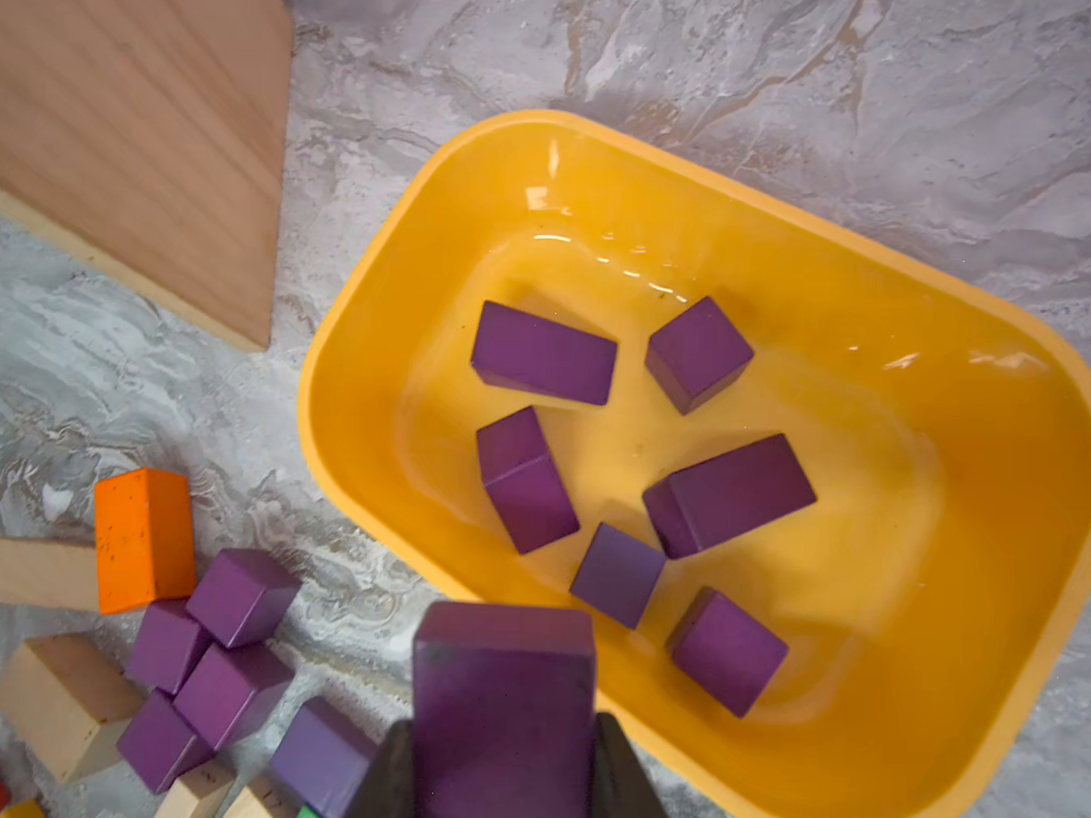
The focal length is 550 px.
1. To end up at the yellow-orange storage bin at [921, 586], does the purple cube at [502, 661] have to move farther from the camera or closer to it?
Farther.
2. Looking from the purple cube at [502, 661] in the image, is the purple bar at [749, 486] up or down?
Up.
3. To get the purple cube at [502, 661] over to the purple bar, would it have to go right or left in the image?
Right.
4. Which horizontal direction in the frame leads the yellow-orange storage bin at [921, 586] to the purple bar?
Left.
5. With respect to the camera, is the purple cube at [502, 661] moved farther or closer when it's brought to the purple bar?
Farther.
